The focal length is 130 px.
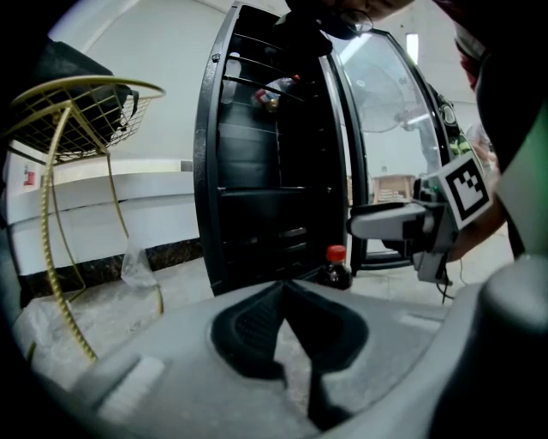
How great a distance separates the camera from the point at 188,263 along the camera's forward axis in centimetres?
48.3

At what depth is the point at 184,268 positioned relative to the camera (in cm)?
43.6

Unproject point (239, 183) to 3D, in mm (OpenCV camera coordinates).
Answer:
(-164, -141, 505)

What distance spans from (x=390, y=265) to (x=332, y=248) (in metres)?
0.292

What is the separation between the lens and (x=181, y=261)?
476 millimetres

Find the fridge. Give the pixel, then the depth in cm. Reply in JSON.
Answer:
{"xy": [275, 154], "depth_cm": 56.9}

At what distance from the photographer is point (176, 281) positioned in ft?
1.141

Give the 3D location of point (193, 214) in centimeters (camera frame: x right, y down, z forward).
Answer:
(-39.1, -1.3, 52.3)

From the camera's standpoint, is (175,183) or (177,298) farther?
(175,183)

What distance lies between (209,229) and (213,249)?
0.107 feet

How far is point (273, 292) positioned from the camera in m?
0.091

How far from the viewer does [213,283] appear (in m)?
0.186

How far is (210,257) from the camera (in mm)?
183

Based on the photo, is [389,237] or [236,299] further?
[389,237]

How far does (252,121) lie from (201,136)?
0.461 metres

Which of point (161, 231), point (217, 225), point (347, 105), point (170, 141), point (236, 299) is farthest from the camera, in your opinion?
point (170, 141)

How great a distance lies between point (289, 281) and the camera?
0.105m

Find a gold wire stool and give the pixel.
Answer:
[77, 103]

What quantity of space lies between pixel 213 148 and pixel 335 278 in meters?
0.274

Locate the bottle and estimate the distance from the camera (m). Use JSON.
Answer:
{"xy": [335, 267], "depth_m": 0.184}
